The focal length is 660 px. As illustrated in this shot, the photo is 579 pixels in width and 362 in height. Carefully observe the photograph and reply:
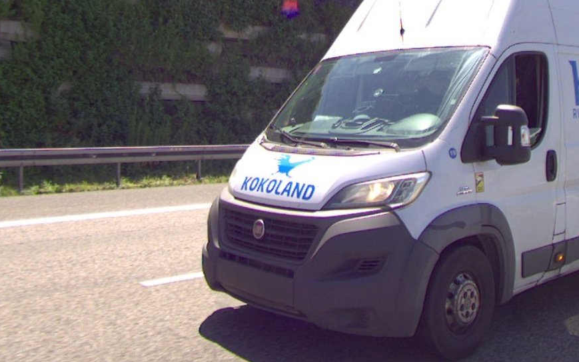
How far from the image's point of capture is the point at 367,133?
5080 mm

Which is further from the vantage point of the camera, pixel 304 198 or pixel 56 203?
pixel 56 203

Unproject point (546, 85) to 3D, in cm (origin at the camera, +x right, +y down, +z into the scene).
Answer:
(206, -74, 525)

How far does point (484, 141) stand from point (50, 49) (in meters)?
13.3

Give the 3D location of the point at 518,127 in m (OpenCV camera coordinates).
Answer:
(1.55, -0.36, 4.46)

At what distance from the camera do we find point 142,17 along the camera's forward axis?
17.3 meters

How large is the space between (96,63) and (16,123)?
2407 mm

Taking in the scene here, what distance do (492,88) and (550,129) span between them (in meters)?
0.53

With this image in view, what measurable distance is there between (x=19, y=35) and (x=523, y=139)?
13.9m

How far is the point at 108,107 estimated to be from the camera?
1626cm

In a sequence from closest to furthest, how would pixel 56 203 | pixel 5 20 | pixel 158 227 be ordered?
pixel 158 227
pixel 56 203
pixel 5 20

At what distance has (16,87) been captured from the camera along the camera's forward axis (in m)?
14.9

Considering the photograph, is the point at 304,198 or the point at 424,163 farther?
the point at 304,198

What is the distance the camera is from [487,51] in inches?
194

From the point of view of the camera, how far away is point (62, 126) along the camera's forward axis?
51.4 feet

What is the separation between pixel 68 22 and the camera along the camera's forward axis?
51.0ft

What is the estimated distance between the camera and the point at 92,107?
633 inches

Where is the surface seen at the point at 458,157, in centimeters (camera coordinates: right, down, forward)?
(111, -16, 434)

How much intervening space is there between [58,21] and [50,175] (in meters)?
3.66

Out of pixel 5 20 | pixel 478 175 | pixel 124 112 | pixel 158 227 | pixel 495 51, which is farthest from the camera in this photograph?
pixel 124 112

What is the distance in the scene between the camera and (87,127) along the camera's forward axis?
52.8 feet

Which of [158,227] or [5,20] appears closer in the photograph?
[158,227]

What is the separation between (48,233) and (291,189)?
4.28m
